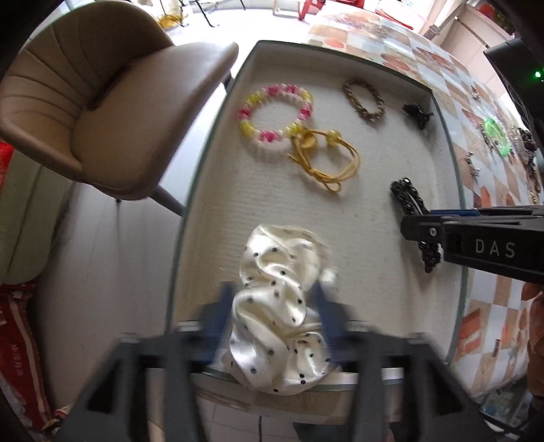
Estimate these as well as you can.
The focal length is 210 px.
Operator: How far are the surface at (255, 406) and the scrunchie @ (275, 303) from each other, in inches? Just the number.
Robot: 4.3
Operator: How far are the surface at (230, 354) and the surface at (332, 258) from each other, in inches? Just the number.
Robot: 3.7
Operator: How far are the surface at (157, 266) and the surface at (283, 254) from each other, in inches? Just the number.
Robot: 29.6
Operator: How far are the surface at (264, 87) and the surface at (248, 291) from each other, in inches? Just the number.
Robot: 7.4
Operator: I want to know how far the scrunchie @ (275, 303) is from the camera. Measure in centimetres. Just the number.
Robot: 9.6
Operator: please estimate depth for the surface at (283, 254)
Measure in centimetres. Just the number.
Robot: 11.7
